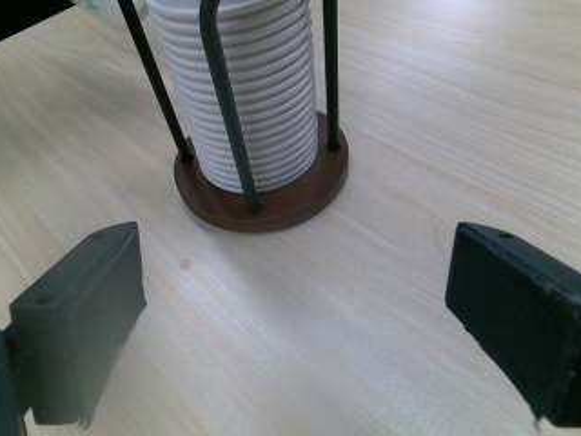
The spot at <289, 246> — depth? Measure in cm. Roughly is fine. 21cm.
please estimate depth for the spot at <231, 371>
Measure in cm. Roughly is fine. 17cm.
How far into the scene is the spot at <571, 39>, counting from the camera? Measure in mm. 303mm.
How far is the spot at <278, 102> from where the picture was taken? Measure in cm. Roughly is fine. 18cm.
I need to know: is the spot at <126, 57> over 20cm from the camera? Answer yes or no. Yes.
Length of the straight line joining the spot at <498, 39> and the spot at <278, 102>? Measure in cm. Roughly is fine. 23cm.
